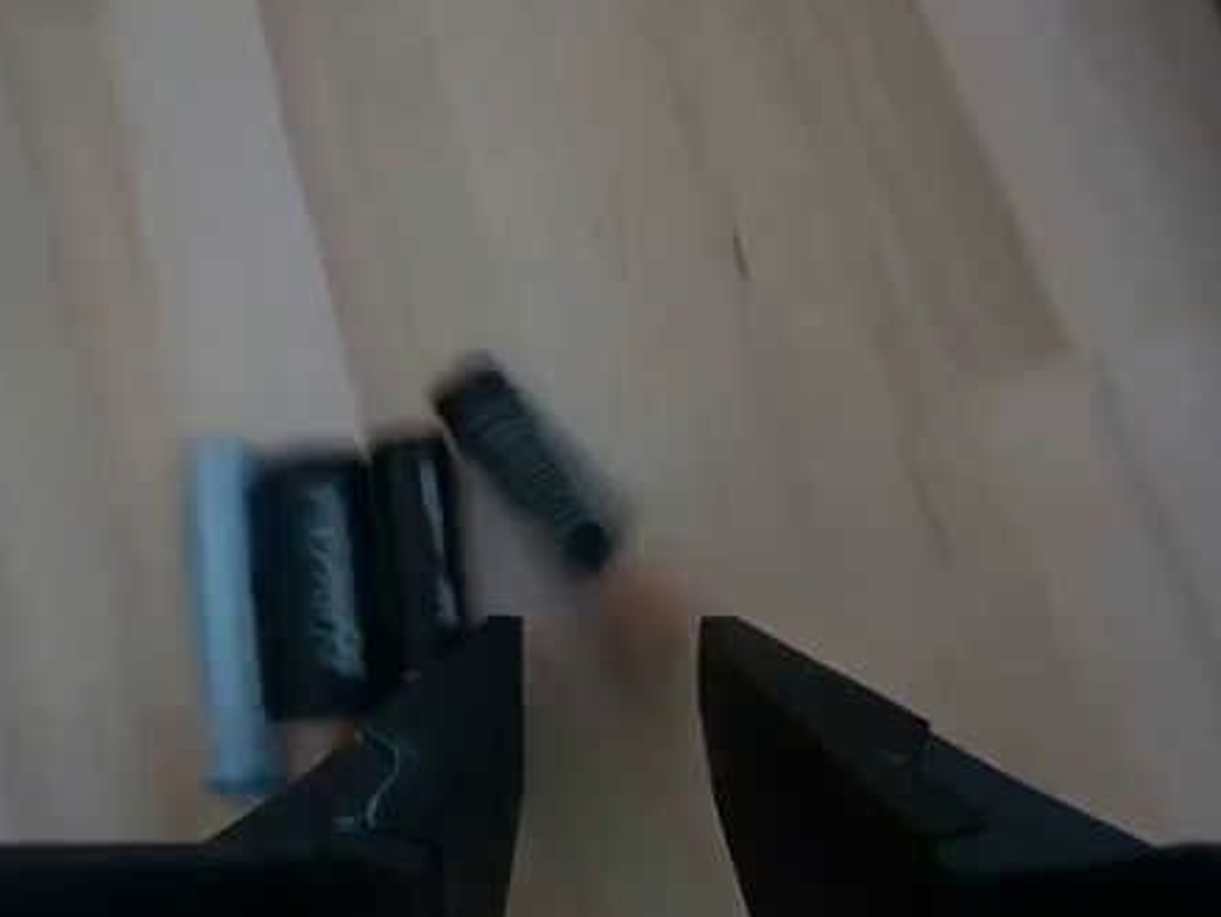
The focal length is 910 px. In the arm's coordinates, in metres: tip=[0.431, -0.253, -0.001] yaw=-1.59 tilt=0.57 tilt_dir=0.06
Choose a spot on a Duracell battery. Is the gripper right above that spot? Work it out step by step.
Duracell battery: at (427, 622)
Where the gripper would land: (604, 655)
Offset right in the picture: about -0.021 m
Offset up in the picture: about 0.004 m
Picture right, in the arm's axes = (cos(yaw), sin(yaw)) = (cos(-1.59), sin(-1.59)) = (-0.019, -1.000)
Picture up, in the arm's axes = (-sin(yaw), cos(yaw)) = (1.000, -0.019)
Move = offset right * picture right + offset up * picture up = -0.021 * (-0.019, -1.000) + 0.004 * (1.000, -0.019) = (0.004, 0.021) m
Goal = tip + move = (0.431, -0.253) + (0.004, 0.021) = (0.435, -0.232) m
Length of the move = sqrt(0.004^2 + 0.021^2) = 0.021 m
Lined up (within 0.02 m)? 0.021 >= 0.02, so no
